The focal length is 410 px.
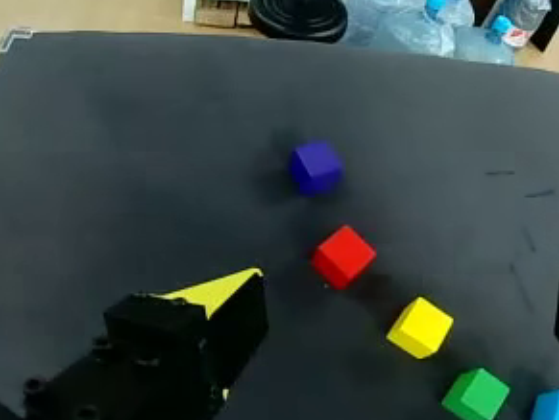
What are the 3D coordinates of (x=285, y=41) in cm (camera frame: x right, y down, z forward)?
(0.0, -18.4, 42.1)

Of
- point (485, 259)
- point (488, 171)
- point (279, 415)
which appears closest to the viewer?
point (279, 415)

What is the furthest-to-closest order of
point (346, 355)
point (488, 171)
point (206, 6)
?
point (206, 6) → point (488, 171) → point (346, 355)

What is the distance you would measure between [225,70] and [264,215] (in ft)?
0.531

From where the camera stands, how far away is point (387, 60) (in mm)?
436

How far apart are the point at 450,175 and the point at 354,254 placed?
0.154 meters

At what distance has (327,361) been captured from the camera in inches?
10.43

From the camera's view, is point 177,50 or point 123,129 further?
point 177,50

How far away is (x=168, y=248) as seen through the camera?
289 millimetres

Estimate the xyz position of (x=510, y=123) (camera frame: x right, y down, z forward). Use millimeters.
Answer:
(273, -99, 418)

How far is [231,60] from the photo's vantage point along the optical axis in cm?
39.2

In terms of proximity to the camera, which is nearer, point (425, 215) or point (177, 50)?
point (425, 215)

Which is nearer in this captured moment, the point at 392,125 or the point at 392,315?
the point at 392,315

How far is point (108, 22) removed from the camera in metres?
1.469

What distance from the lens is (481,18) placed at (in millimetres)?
1709

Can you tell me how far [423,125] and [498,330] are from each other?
22.1cm

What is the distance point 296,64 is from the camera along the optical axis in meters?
0.406

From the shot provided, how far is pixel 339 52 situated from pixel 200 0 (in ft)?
4.488

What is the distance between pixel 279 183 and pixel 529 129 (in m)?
0.322

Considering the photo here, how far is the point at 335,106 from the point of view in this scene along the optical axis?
15.11 inches

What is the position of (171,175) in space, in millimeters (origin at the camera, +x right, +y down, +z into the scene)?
(-88, -24, 319)

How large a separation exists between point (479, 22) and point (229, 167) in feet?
6.480

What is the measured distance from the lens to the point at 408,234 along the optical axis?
1.063ft
